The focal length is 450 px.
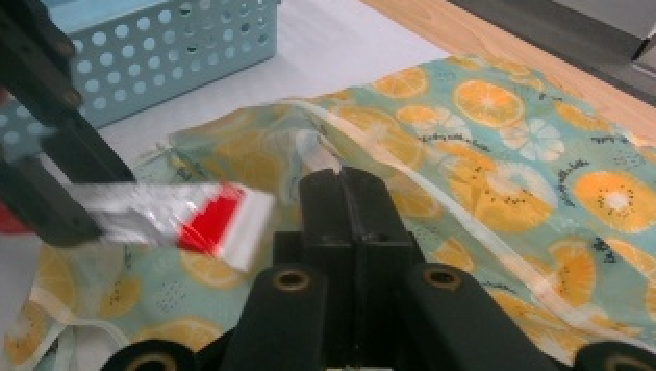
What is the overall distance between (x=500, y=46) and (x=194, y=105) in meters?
0.290

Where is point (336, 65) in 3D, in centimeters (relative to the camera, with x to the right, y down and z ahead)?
(0.6, -10.0, 37.8)

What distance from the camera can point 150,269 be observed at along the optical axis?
0.245m

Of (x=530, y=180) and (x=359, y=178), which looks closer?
(x=359, y=178)

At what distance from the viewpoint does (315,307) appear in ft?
0.211

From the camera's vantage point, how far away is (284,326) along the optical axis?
0.060m

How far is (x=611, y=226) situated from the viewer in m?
0.276

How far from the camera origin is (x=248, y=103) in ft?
1.128

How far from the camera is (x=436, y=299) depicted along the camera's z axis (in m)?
0.068

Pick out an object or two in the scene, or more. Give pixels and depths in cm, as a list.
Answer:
- tube (171,215): 15.8 cm
- light blue perforated basket (171,26): 30.0 cm

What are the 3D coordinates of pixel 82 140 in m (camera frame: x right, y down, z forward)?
(-0.096, -0.018, 0.170)

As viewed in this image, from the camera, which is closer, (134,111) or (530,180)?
(530,180)

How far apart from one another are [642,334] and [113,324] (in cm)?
26.1

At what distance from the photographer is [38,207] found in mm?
152

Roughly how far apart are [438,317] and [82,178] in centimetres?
16.3

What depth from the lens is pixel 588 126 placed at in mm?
326

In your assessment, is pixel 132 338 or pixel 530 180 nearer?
pixel 132 338

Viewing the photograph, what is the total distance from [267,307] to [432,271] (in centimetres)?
2.8
